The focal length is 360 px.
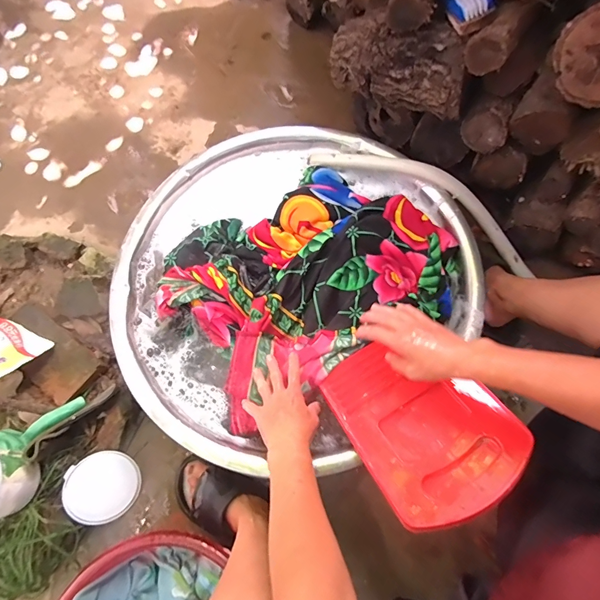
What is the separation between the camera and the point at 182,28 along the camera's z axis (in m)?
1.087

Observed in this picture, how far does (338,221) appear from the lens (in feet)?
2.225

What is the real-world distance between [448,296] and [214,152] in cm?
53.4

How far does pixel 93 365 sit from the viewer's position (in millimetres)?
718

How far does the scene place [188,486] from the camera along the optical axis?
2.141 ft

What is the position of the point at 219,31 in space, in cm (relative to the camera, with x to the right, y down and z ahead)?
(-24.6, -81.8, 109.0)

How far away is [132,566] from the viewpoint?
0.592 meters

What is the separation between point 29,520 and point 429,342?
72.2 centimetres

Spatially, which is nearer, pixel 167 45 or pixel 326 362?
pixel 326 362

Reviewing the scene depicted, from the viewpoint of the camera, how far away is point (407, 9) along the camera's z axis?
0.574m

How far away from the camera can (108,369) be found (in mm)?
742

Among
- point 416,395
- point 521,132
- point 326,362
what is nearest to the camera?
point 416,395

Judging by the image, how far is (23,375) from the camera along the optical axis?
0.700m

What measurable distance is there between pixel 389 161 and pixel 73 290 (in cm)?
67.7

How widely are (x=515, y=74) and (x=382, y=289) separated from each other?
419 millimetres

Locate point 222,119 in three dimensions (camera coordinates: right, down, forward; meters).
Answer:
(-0.214, -0.502, 0.995)

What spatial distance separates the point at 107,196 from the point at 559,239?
1.068m

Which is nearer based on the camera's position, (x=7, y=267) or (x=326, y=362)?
(x=326, y=362)

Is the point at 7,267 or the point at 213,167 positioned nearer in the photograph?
the point at 213,167

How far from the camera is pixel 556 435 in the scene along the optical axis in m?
0.503

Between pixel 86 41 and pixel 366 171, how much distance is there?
0.986m

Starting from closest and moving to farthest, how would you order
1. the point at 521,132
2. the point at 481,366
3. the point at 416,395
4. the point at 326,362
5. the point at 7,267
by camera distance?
the point at 481,366 < the point at 416,395 < the point at 326,362 < the point at 521,132 < the point at 7,267

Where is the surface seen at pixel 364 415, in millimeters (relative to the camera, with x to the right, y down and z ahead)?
(95, 169, 525)
